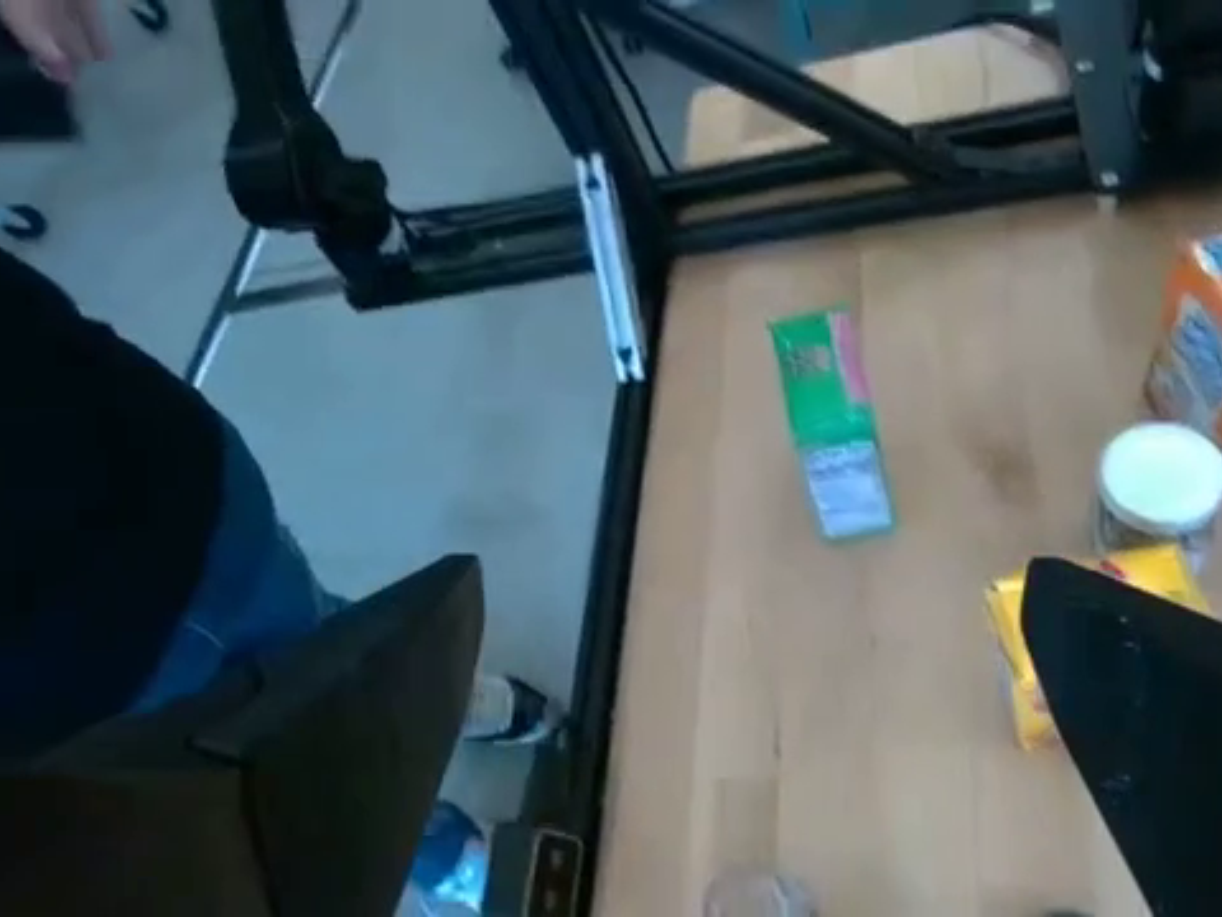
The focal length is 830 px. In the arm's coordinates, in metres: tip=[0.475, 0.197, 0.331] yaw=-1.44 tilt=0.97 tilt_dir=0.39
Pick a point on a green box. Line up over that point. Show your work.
Green box: pixel (831, 424)
Going straight down, the gripper lands at: (963, 861)
Offset right in the image ≈ -0.020 m
Offset up in the image ≈ 0.168 m
Image right, in the arm's axes = (cos(yaw), sin(yaw)) = (cos(-1.44), sin(-1.44)) = (0.130, -0.991)
Image up, in the arm's axes = (-sin(yaw), cos(yaw)) = (0.991, 0.130)
Move = offset right × image right + offset up × image up = -0.020 × (0.130, -0.991) + 0.168 × (0.991, 0.130) = (0.164, 0.042) m
Target = tip + move = (0.475, 0.197) + (0.164, 0.042) = (0.639, 0.239) m
Length of the move = √(0.164² + 0.042²) = 0.169 m
Already lined up (within 0.02 m)? 0.169 ≥ 0.02, so no
